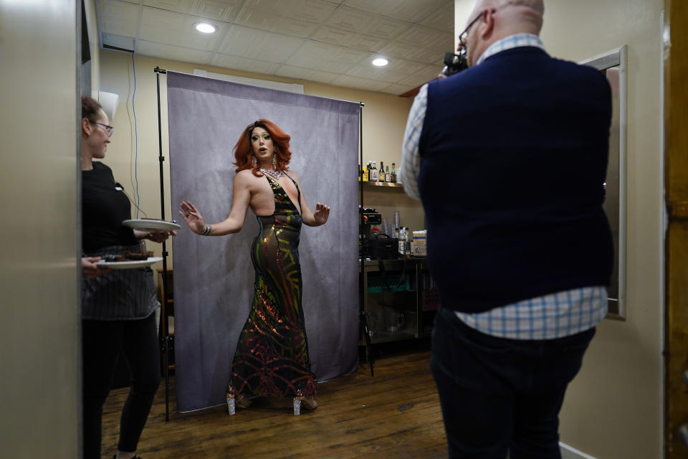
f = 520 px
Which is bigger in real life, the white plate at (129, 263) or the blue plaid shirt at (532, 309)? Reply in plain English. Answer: It's the blue plaid shirt.
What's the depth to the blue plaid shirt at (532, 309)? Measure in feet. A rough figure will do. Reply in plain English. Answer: Estimated at 5 feet.
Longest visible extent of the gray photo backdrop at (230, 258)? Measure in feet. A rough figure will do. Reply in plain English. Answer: Approximately 7 feet.
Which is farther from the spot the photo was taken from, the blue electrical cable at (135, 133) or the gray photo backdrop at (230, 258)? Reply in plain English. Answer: The more distant is the blue electrical cable.
